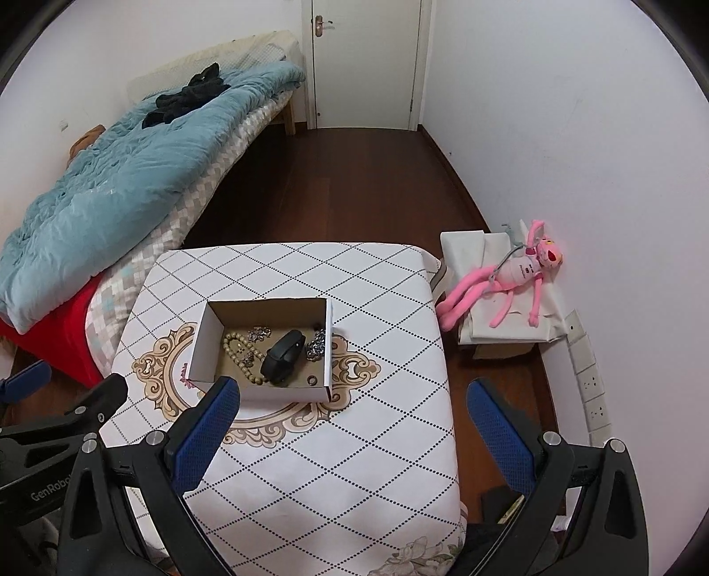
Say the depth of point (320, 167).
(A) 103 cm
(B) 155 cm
B
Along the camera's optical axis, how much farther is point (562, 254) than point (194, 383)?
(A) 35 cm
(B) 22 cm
A
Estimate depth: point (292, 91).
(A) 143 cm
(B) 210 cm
A
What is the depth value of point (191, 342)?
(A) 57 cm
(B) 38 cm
B
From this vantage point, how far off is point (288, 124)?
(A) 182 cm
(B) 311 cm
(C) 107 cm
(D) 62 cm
A
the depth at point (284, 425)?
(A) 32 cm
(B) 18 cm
A
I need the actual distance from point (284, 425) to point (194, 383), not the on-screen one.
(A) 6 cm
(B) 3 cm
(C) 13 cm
C
